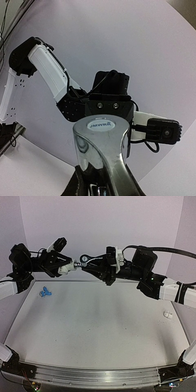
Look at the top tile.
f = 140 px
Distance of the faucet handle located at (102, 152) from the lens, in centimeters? 6.0 centimeters.
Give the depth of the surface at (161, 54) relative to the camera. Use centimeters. 58.2 centimeters.
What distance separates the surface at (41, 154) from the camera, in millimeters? 624 millimeters.
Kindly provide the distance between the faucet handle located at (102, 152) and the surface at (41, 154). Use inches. 26.8 inches.
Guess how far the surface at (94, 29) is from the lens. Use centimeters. 55.4 centimeters.
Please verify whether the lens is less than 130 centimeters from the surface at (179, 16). Yes.
